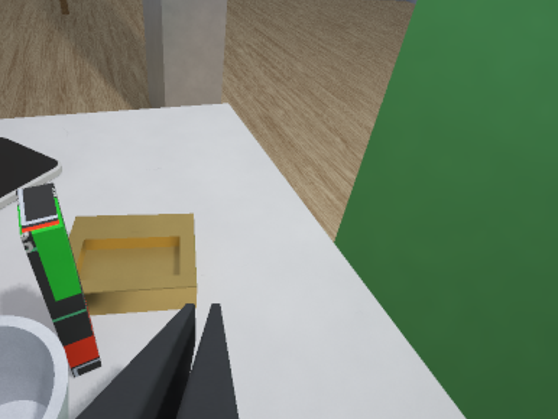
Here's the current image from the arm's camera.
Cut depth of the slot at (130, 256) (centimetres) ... 0.9 centimeters
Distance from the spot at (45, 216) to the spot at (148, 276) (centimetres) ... 8.5 centimeters
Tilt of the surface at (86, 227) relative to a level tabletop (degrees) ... 0°
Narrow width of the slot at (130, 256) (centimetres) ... 2.9 centimeters
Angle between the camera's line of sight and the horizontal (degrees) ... 40°
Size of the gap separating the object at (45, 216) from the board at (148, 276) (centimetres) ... 0.5 centimeters
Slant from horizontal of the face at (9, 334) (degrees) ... 80°
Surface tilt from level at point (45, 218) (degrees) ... 1°
